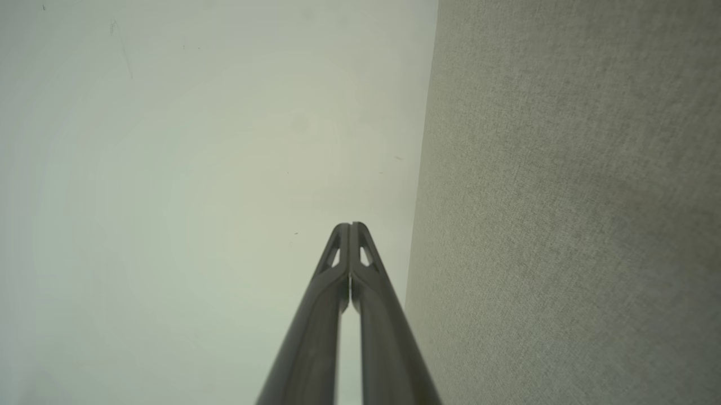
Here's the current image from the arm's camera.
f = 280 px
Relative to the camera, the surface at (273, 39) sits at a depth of 12in.
